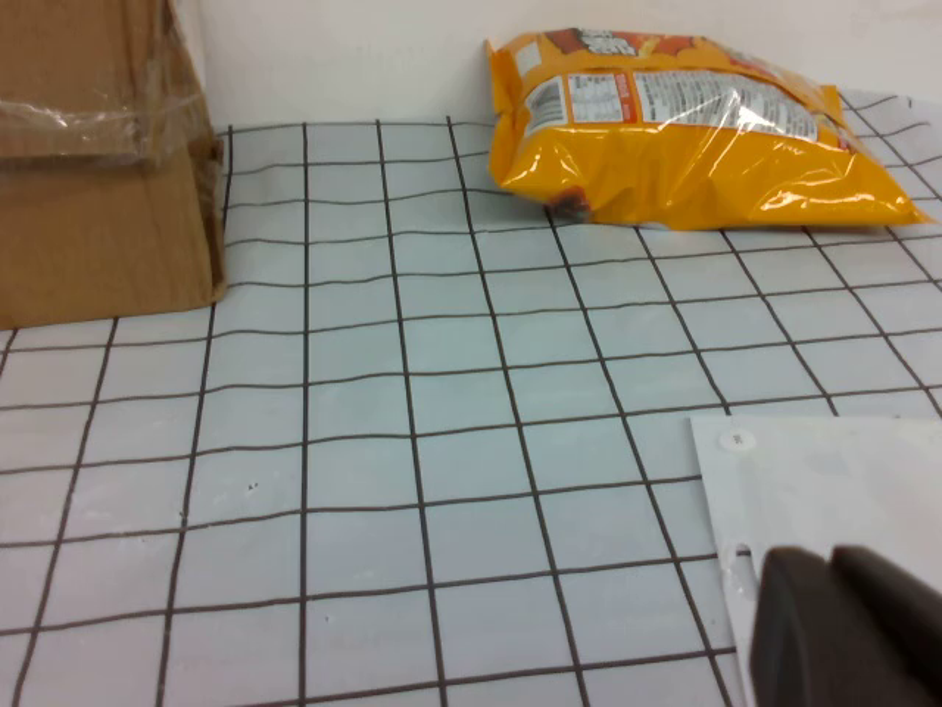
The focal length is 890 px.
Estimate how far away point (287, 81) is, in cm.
60.0
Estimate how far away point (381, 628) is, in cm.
33.6
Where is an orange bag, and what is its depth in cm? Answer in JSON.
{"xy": [626, 128], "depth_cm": 49.3}
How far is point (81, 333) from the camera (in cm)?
45.5
